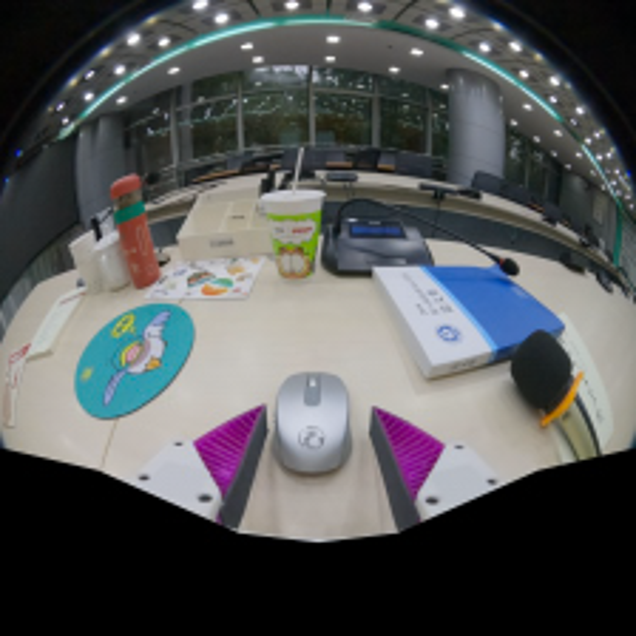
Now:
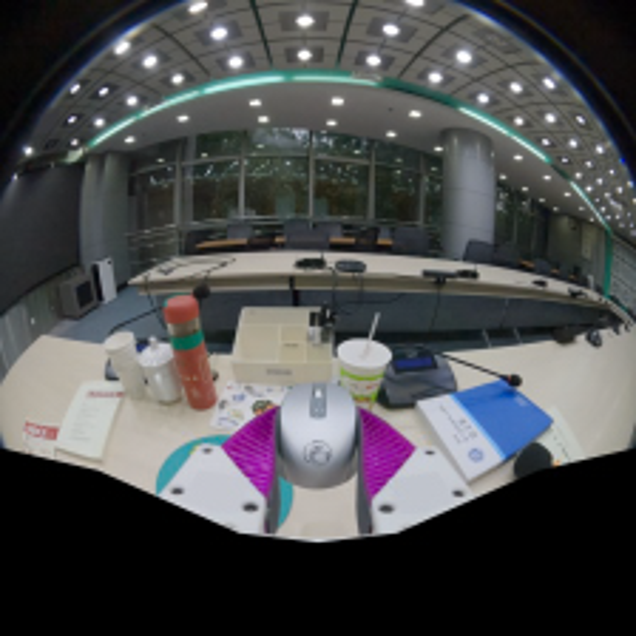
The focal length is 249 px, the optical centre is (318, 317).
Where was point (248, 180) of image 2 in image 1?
[248, 117]
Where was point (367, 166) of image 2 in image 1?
[370, 98]
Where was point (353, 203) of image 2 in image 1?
[359, 135]
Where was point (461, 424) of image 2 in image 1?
[430, 295]
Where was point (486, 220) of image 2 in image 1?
[495, 155]
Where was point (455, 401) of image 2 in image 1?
[426, 273]
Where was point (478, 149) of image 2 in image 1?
[484, 90]
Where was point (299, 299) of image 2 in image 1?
hidden
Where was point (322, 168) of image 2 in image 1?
[325, 103]
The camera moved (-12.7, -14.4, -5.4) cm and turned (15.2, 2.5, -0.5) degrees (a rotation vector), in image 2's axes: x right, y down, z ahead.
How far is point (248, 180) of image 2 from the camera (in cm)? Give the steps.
Match in image 1: (248, 117)
Lens distortion: too large to triangulate
Depth by eye: about 428.7 cm
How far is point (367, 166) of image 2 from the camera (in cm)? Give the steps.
Match in image 1: (370, 98)
Lens distortion: too large to triangulate
Depth by eye: about 451.8 cm
